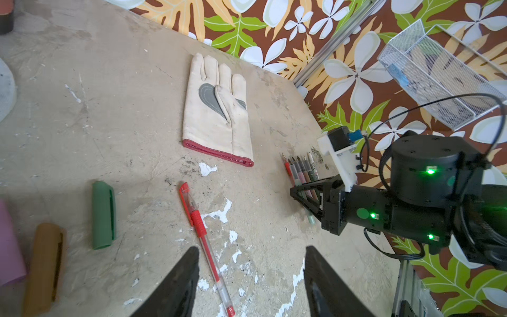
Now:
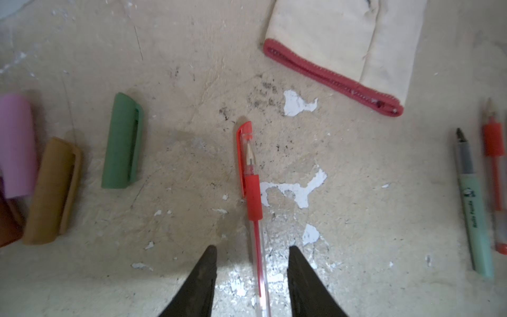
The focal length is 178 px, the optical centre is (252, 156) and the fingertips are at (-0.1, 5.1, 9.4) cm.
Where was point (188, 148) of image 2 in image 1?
[149, 207]
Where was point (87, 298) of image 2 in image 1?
out of view
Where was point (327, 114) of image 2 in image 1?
[223, 171]
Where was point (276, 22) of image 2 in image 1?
[187, 130]
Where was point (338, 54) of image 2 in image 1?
[220, 142]
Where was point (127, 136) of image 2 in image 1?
[108, 208]
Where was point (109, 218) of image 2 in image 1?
[96, 274]
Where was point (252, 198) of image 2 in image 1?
[198, 224]
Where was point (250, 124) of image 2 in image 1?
[186, 183]
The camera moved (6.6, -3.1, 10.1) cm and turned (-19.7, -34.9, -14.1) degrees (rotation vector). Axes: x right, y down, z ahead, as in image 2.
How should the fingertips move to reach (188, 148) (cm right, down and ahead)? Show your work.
In image 1: (149, 207)
Lens distortion: small
Corrected for the turn = (149, 207) rotated by (19.7, 34.9, 14.1) degrees = (267, 131)
Disparity in x = 267 - 188 = 79 px
Pixels from centre = 267 - 252 = 15 px
Depth = (focal length * move right - pixels from centre * move ahead) / disparity = (178 * 6.6 - 15 * 10.1) / 79 = (1174.8 - 151.5) / 79 = 1023.3 / 79 = 13.0 cm
Right of the camera = (x - centre x) * depth / focal length = (188 - 252) * 13.0 / 178 = -4.7 cm
Down from the camera = (y - centre y) * depth / focal length = (148 - 156) * 13.0 / 178 = -0.6 cm
Offset = (right, down, depth) - fingertips = (-4.7, -0.6, 13.0) - (-0.1, 5.1, 9.4) = (-4.6, -5.7, 3.6) cm
Would closing now pinch that exact spot? no
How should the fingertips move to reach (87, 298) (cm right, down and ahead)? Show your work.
In image 1: out of view, so can't triangulate
Depth by eye ~ 10.8 cm
Right of the camera ~ -10.1 cm
Down from the camera ~ 8.0 cm
Offset = (right, down, depth) - fingertips = (-10.1, 8.0, 10.8) - (-0.1, 5.1, 9.4) = (-10.0, 2.9, 1.4) cm
Would closing now pinch that exact spot? no
